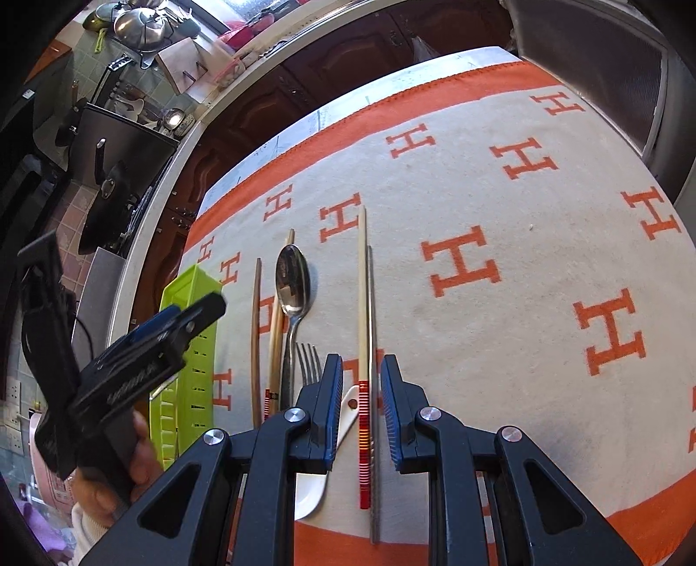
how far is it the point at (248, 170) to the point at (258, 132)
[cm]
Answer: Roughly 54.0 cm.
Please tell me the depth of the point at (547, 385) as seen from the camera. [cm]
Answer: I'd say 12.0 cm.
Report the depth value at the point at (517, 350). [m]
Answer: Roughly 0.136 m.
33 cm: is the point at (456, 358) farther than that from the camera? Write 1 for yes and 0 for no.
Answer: 0
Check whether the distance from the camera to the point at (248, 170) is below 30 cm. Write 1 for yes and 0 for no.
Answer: 0
